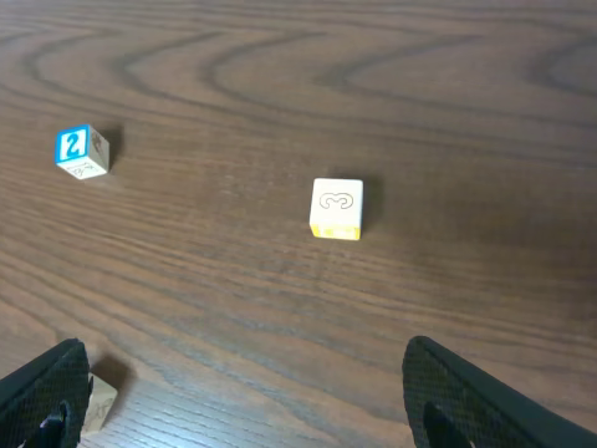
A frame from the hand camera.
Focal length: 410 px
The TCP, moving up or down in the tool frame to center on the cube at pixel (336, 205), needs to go 21mm down.
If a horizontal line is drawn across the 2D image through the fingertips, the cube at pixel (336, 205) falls above it.
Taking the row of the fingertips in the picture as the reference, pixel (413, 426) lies below it.
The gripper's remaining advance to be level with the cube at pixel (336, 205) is 154mm.
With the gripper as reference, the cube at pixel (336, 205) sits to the right.
